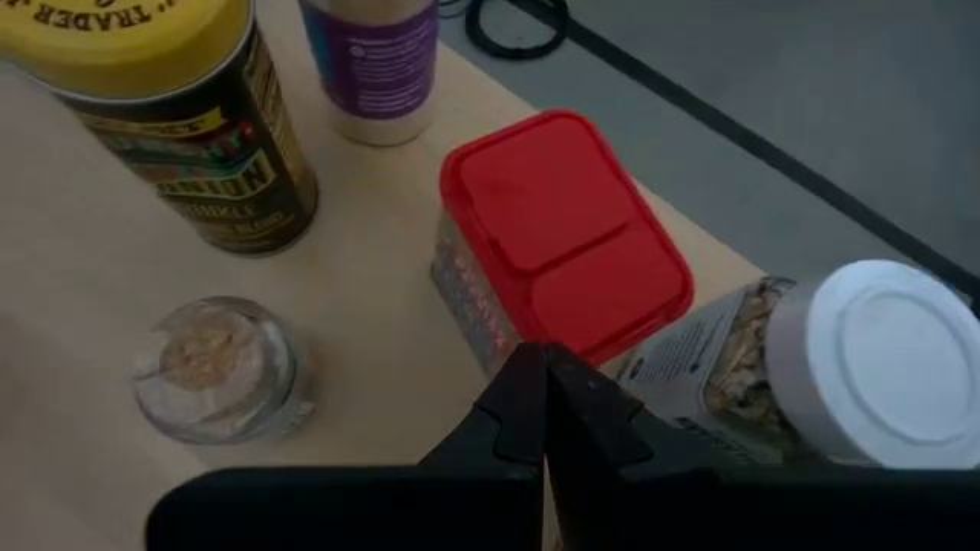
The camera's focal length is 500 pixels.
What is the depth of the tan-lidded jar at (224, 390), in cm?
12.7
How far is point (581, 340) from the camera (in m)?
0.116
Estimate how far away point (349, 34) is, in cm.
15.0
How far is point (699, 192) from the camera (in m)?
1.323
